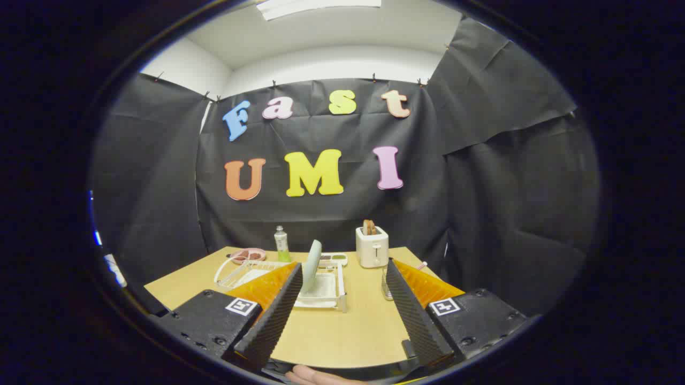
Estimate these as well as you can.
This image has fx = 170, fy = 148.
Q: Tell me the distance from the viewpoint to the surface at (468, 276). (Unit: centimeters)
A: The depth of the surface at (468, 276) is 71.4 centimeters.
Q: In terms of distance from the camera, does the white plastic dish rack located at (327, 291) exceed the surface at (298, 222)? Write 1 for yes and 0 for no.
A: 0
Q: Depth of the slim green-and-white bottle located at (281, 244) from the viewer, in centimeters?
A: In this image, the depth of the slim green-and-white bottle located at (281, 244) is roughly 75.8 centimeters.
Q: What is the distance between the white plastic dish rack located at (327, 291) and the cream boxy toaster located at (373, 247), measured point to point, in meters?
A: The segment joining the white plastic dish rack located at (327, 291) and the cream boxy toaster located at (373, 247) has a length of 0.288 meters.
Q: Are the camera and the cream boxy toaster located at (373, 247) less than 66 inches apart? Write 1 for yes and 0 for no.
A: 1
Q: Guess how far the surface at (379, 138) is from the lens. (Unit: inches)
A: The depth of the surface at (379, 138) is 42.3 inches.
